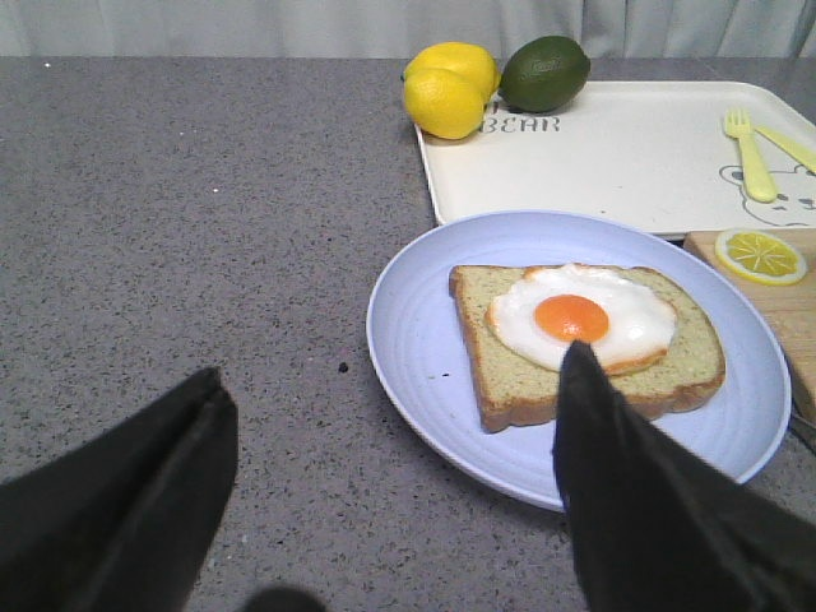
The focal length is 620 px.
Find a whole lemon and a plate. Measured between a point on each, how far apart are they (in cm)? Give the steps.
Whole lemon: at (443, 102), depth: about 52.9 cm
Plate: at (417, 351), depth: about 36.3 cm
Gap in the image plane: about 19.2 cm
Depth gap = 52.9 - 36.3 = 16.6 cm
Straight-line distance = sqrt(gap in the image plane^2 + depth gap^2) = sqrt(19.2^2 + 16.6^2) = 25.4 cm
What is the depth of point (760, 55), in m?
0.776
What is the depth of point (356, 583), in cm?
26.8
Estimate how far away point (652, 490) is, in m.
0.084
